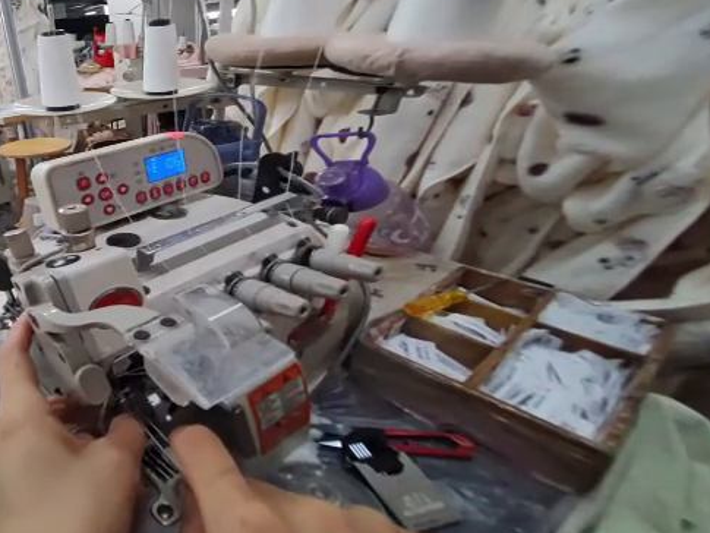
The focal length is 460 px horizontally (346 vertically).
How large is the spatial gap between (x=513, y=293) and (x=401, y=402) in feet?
0.687

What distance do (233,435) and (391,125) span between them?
54.7 cm

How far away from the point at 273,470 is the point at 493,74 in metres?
0.405

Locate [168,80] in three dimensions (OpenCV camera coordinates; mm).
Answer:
(-182, -292, 511)

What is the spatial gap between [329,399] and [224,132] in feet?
1.152

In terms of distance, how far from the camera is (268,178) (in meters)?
0.405

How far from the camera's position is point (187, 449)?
0.207 metres

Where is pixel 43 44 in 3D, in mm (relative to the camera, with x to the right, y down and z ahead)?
(-280, -308, 378)

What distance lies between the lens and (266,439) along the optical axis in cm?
34.1

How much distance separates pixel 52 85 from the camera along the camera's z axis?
0.407 m

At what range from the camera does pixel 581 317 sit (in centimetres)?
56.9

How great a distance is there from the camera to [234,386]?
6.84 inches

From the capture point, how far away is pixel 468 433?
18.01 inches

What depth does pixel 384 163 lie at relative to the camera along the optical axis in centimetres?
73.2

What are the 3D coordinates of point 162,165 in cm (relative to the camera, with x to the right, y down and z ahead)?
(-11.4, -8.9, 31.2)

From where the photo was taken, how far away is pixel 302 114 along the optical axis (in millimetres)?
785
